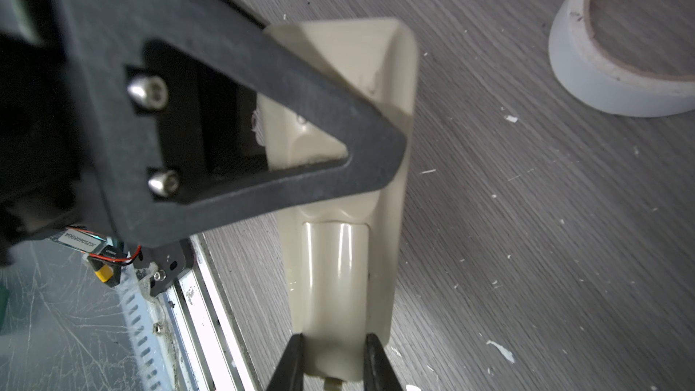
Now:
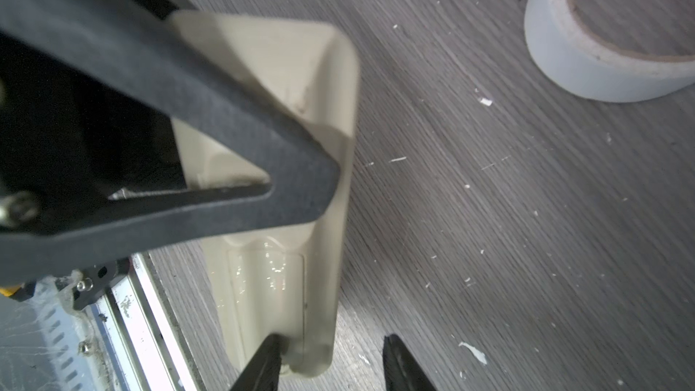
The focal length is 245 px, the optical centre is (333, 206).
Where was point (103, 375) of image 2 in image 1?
[171, 353]
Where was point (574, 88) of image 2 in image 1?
[598, 105]
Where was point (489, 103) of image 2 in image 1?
[515, 120]
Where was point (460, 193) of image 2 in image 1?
[487, 202]
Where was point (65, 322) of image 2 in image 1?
[142, 307]
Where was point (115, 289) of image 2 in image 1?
[181, 281]
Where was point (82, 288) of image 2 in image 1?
[157, 278]
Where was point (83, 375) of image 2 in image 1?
[155, 352]
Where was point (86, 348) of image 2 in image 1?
[159, 329]
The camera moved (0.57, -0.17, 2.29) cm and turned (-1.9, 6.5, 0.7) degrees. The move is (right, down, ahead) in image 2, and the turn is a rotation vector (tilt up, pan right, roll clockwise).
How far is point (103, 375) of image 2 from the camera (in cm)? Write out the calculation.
Same point in image 1: (171, 353)
Lens distortion: small, but non-square pixels can throw off triangulation
Estimated depth ≈ 20.2 cm
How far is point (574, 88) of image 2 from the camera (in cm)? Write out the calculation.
Same point in image 1: (598, 105)
Lens distortion: small
With the camera's turn undone = (598, 105) rotated by (1.9, -6.5, -0.7) degrees = (546, 104)
Disparity in x = 546 - 574 = -28 px
Pixels from centre = 546 - 333 = 213 px
Depth = (focal length · move right - pixels from centre · move ahead) / disparity = (245 · 0.57 - 213 · 2.29) / (-28) = (139.65 - 487.77) / (-28) = -348.12 / (-28) = 12.4 cm
